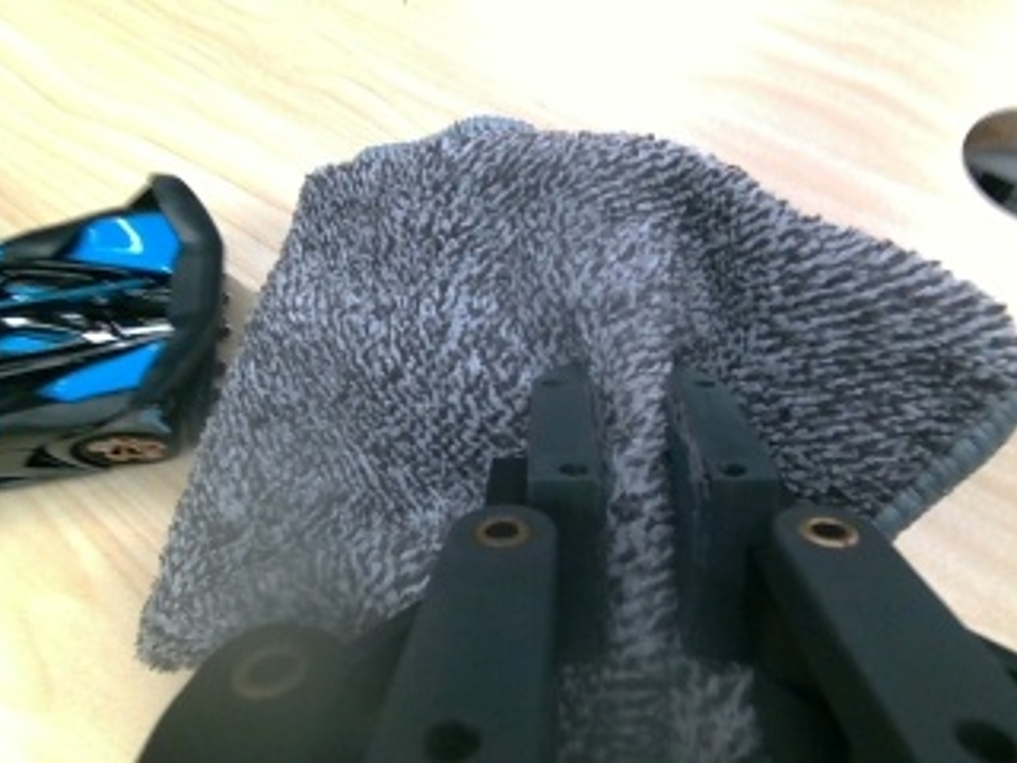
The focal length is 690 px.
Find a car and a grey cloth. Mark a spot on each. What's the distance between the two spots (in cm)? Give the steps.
Car: at (39, 341), depth ≈ 16.5 cm
Grey cloth: at (525, 300), depth ≈ 12.8 cm
Offset across the image ≈ 11.9 cm
Depth offset = 16.5 - 12.8 = 3.7 cm
Straight-line distance = sqrt(offset across the image^2 + depth offset^2) = sqrt(11.9^2 + 3.7^2) = 12.5 cm
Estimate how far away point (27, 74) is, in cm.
24.3
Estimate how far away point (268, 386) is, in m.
0.120
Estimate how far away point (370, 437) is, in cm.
11.3
